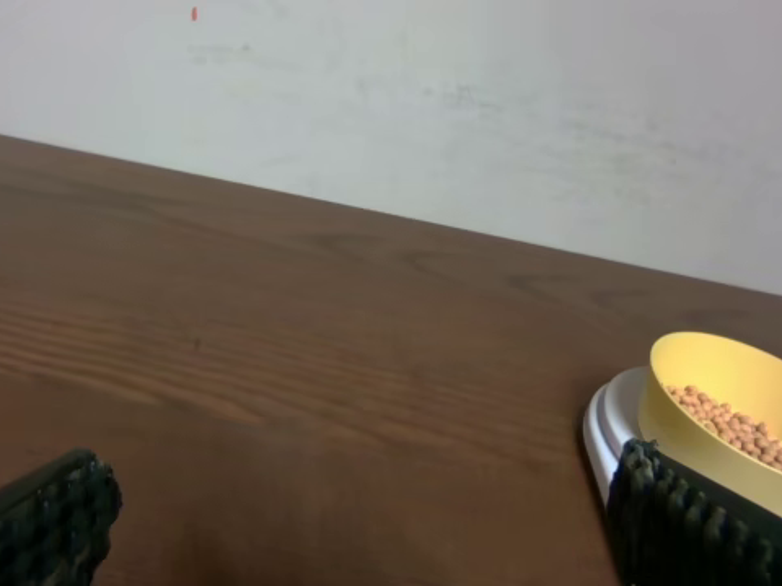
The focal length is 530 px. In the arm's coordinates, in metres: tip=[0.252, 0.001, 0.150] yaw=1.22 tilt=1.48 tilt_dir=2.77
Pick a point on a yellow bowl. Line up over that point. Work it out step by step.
Yellow bowl: at (742, 375)
Where the gripper would land: below the picture
Offset right in the picture ≈ 0.264 m
Offset up in the picture ≈ 0.198 m
Picture right, in the arm's axes = (cos(yaw), sin(yaw)) = (cos(1.22), sin(1.22)) = (0.344, 0.939)
Picture up, in the arm's axes = (-sin(yaw), cos(yaw)) = (-0.939, 0.344)
Move = offset right * picture right + offset up * picture up = 0.264 * (0.344, 0.939) + 0.198 * (-0.939, 0.344) = (-0.095, 0.316) m
New position = tip + move = (0.252, 0.001) + (-0.095, 0.316) = (0.157, 0.317) m
Distance to move = sqrt((-0.095)^2 + 0.316^2) = 0.330 m
Lined up before the move (within 0.02 m)? 0.330 >= 0.02, so no
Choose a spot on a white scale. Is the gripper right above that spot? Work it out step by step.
White scale: at (611, 417)
Where the gripper would land: below the picture
Offset right in the picture ≈ 0.179 m
Offset up in the picture ≈ 0.174 m
Picture right, in the arm's axes = (cos(yaw), sin(yaw)) = (cos(1.22), sin(1.22)) = (0.344, 0.939)
Picture up, in the arm's axes = (-sin(yaw), cos(yaw)) = (-0.939, 0.344)
Move = offset right * picture right + offset up * picture up = 0.179 * (0.344, 0.939) + 0.174 * (-0.939, 0.344) = (-0.102, 0.228) m
New position = tip + move = (0.252, 0.001) + (-0.102, 0.228) = (0.150, 0.229) m
Distance to move = sqrt((-0.102)^2 + 0.228^2) = 0.250 m
Lined up (within 0.02 m)? 0.250 >= 0.02, so no
